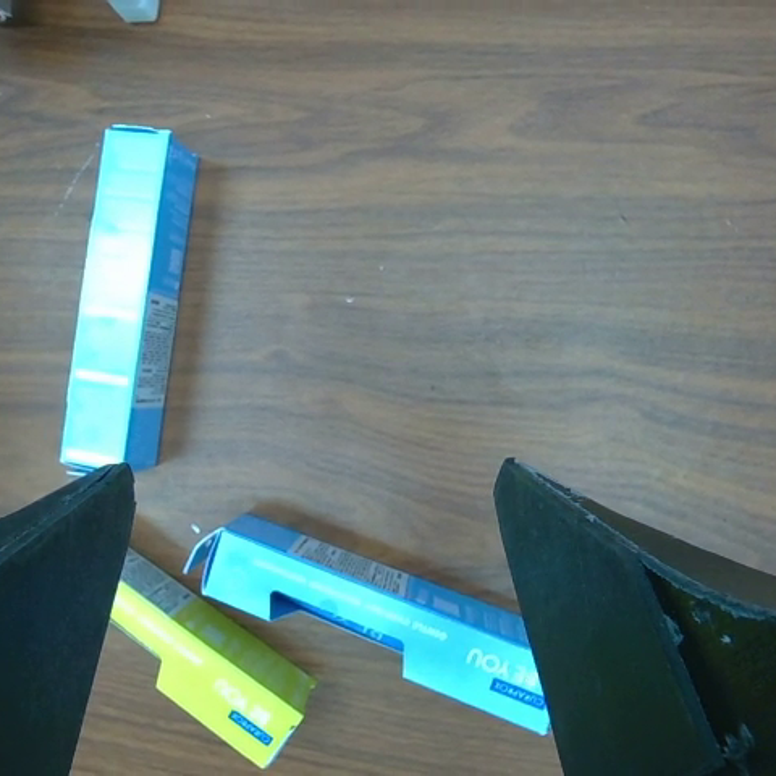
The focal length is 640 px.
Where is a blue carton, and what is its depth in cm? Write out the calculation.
Pixel: (146, 181)
Edge pixels: (81, 295), (176, 308)
Apparent size = √((176 - 81)² + (308 - 295)²) = 96 px
Physical size ≈ 4.4 cm
Depth = focal length · physical size / apparent size = 640 · 4.4 / 96 = 29.3 cm
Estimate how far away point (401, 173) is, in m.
0.300
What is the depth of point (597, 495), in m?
0.287
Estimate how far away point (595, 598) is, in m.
0.096
